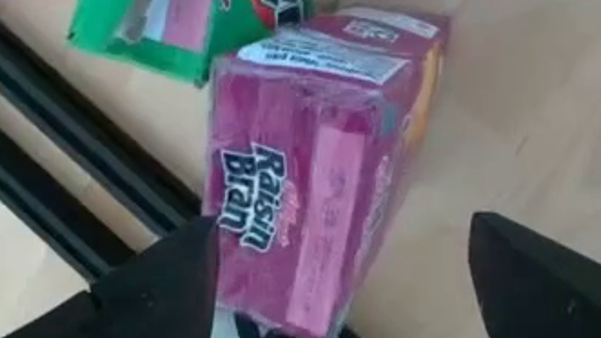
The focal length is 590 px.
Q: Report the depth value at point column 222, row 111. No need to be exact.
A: 6 in.
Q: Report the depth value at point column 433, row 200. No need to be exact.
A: 10 in.
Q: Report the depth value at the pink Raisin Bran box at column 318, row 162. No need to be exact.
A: 5 in.
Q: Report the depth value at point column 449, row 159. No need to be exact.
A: 10 in.
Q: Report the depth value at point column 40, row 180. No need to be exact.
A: 13 in.
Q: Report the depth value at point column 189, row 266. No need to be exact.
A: 3 in.
